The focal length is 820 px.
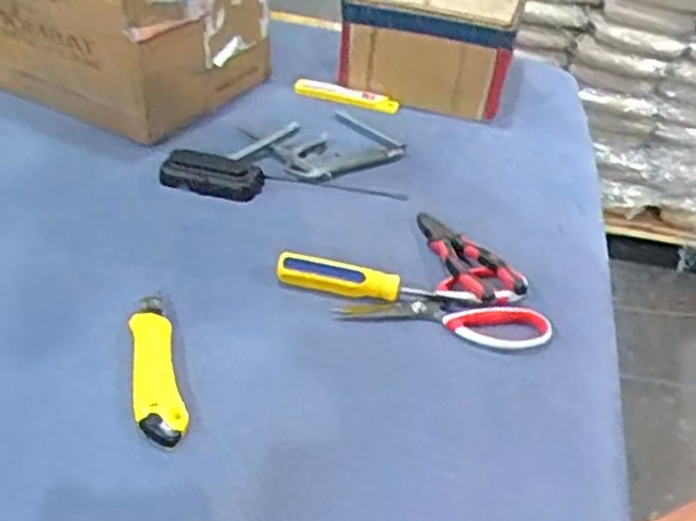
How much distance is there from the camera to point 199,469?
23.62 inches

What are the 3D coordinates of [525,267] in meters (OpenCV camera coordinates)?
(0.174, 0.007, 0.796)

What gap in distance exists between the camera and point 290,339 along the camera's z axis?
71.0cm

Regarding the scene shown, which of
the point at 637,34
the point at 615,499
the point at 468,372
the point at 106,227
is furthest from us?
the point at 637,34

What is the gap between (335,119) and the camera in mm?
1013

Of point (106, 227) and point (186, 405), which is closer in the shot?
point (186, 405)

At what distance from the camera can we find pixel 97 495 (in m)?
0.582

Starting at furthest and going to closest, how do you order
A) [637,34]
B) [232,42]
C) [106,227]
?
1. [637,34]
2. [232,42]
3. [106,227]

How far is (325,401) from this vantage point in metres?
0.656

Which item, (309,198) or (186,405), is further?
(309,198)

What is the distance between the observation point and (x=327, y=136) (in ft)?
3.169

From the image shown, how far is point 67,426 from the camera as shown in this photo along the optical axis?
62.5 cm

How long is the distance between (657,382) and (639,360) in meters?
0.063

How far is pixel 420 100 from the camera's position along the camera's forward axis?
1073 mm

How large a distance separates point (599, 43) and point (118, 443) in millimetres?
1503

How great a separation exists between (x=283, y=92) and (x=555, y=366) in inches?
20.05

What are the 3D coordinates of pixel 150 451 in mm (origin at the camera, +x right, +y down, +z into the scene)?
(-149, 144, 613)

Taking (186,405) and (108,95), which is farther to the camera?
(108,95)

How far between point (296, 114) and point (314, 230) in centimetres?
18.2

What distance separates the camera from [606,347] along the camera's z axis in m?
0.727

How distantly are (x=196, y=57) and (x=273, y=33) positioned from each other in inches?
4.53

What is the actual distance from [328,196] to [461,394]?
1.020ft

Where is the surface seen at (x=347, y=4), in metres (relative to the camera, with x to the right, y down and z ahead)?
(-0.001, -0.312, 1.001)
